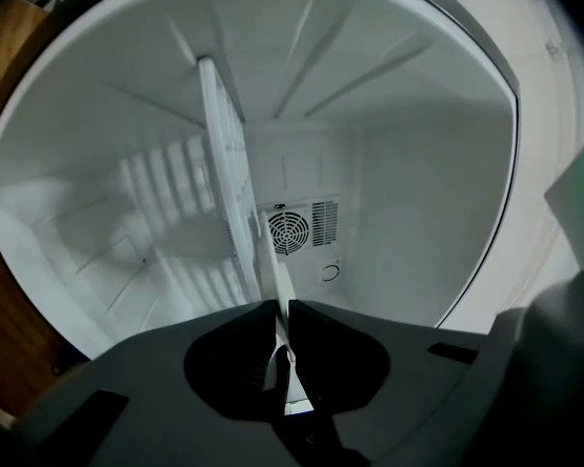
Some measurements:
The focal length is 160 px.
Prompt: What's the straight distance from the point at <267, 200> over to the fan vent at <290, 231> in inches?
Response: ~2.8 inches.

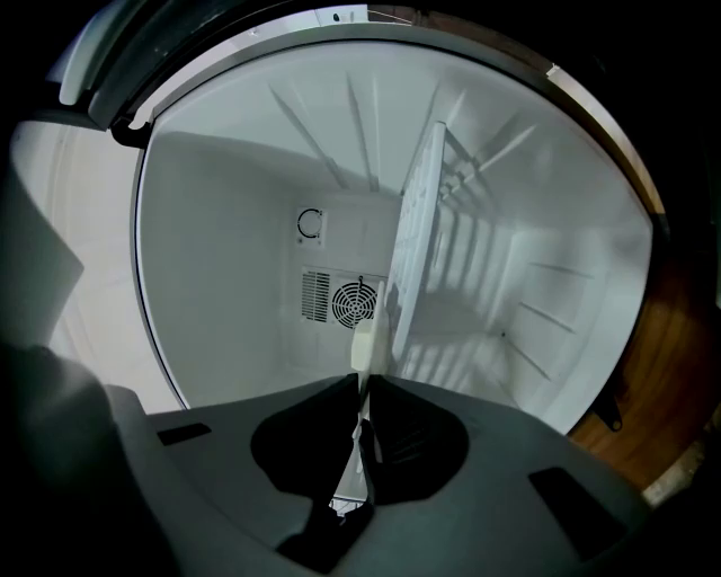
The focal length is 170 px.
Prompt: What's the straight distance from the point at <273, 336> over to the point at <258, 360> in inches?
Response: ~1.9 inches.

